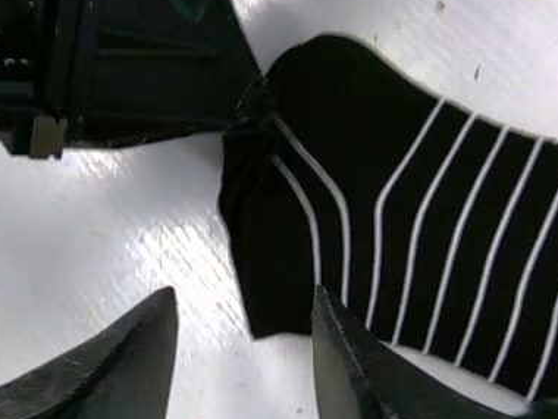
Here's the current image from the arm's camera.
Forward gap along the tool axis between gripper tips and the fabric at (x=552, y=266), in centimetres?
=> 2.3 centimetres in the pointing direction.
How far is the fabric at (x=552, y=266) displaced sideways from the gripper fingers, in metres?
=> For the fabric at (x=552, y=266): 0.093 metres to the right.
